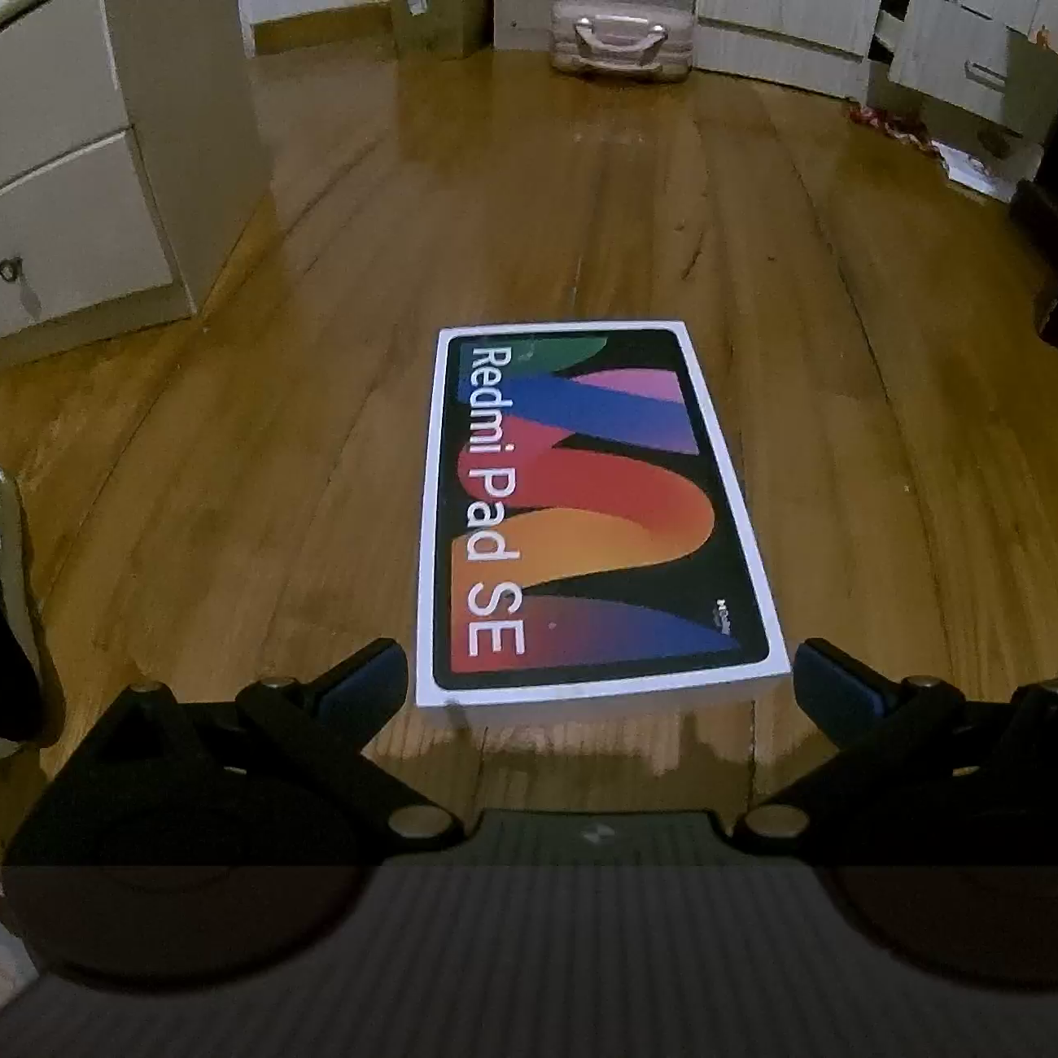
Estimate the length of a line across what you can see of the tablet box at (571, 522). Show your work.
Physical span ≈ 18.0 cm
Endpoints: (422, 528), (747, 516)
Span in pixels = √((747 - 422)² + (528 - 516)²) = 325 px
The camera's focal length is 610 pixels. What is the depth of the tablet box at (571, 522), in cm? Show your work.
Distance = focal length × physical span / span in pixels = 610 × 18.0 / 325 = 33.8 cm
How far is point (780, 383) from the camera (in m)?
0.45
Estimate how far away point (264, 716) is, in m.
0.09
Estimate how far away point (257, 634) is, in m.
0.31
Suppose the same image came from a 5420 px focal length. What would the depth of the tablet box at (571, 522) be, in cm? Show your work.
Distance = focal length × physical span / span in pixels = 5420 × 18.0 / 325 = 300.2 cm
